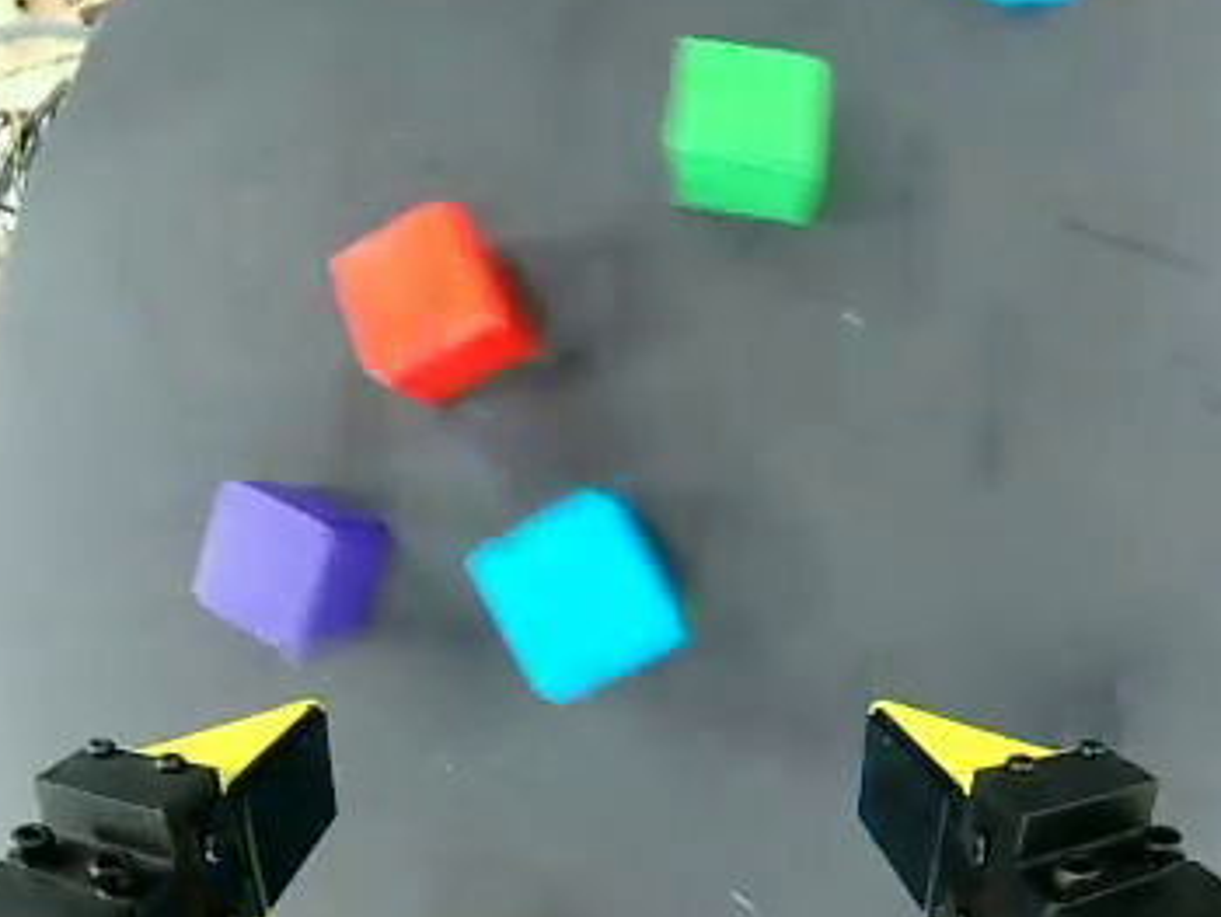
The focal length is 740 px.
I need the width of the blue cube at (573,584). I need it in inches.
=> Somewhere near 1.2 inches.
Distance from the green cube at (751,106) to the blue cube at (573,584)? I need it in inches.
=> I get 4.0 inches.
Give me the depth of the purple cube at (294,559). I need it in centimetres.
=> Close to 14.1 centimetres.
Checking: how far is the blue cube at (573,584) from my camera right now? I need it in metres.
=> About 0.134 metres from the camera.
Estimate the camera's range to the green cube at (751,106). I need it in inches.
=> Roughly 5.4 inches from the viewpoint.
